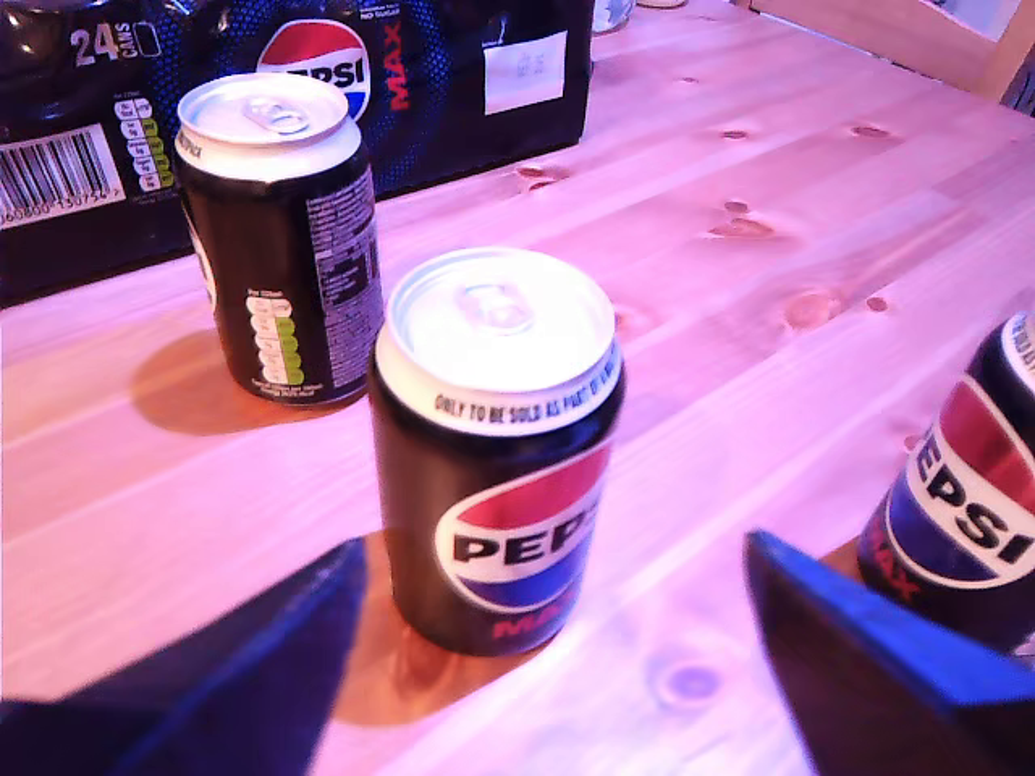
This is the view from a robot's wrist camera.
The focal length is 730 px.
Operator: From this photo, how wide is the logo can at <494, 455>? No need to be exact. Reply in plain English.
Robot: Maybe 58 mm.
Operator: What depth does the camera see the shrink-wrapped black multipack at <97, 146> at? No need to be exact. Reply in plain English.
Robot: Looks like 320 mm.
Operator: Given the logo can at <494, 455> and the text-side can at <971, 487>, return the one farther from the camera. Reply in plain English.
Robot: The text-side can is the farther one.
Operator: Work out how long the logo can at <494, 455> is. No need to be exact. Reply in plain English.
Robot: I'd put the logo can at <494, 455> at 120 mm.
